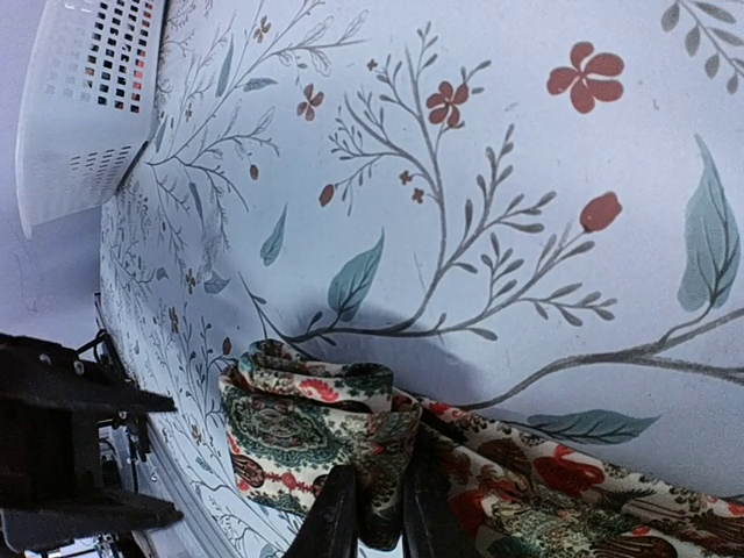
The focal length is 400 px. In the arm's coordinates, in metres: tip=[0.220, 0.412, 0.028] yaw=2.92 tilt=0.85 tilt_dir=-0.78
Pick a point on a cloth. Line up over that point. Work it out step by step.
Cloth: pixel (530, 496)
Where the gripper would land: (419, 457)
Gap right in the picture ~ 0.037 m
Gap up in the picture ~ 0.001 m
Picture right, in the arm's axes = (cos(yaw), sin(yaw)) = (cos(2.92), sin(2.92)) = (-0.976, 0.220)
Picture up, in the arm's axes = (-sin(yaw), cos(yaw)) = (-0.220, -0.976)
Move = gap right * picture right + gap up * picture up = 0.037 * (-0.976, 0.220) + 0.001 * (-0.220, -0.976) = (-0.036, 0.007) m
Target = tip + move = (0.220, 0.412) + (-0.036, 0.007) = (0.184, 0.419) m
Distance to move = sqrt((-0.036)**2 + 0.007**2) = 0.037 m
Lined up before the move (within 0.02 m)? 0.037 >= 0.02, so no
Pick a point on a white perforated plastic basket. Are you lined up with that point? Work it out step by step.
White perforated plastic basket: pixel (86, 121)
Where the gripper would land: (419, 457)
Gap right in the picture ~ -0.222 m
Gap up in the picture ~ 0.160 m
Picture right, in the arm's axes = (cos(yaw), sin(yaw)) = (cos(2.92), sin(2.92)) = (-0.976, 0.220)
Picture up, in the arm's axes = (-sin(yaw), cos(yaw)) = (-0.220, -0.976)
Move = gap right * picture right + gap up * picture up = -0.222 * (-0.976, 0.220) + 0.160 * (-0.220, -0.976) = (0.181, -0.205) m
Target = tip + move = (0.220, 0.412) + (0.181, -0.205) = (0.401, 0.207) m
Distance to move = sqrt(0.181**2 + (-0.205)**2) = 0.273 m
Lined up (within 0.02 m)? 0.273 >= 0.02, so no
